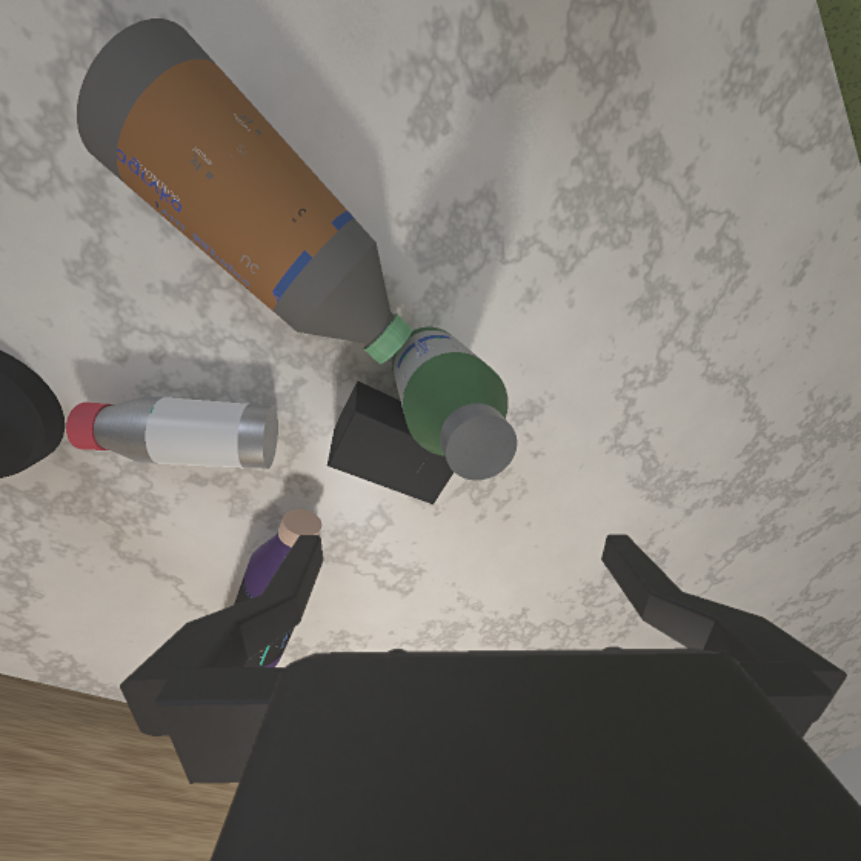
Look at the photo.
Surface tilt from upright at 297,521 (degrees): 0
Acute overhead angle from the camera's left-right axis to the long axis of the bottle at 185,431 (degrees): 9
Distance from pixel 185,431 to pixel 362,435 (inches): 4
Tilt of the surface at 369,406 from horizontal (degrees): 90
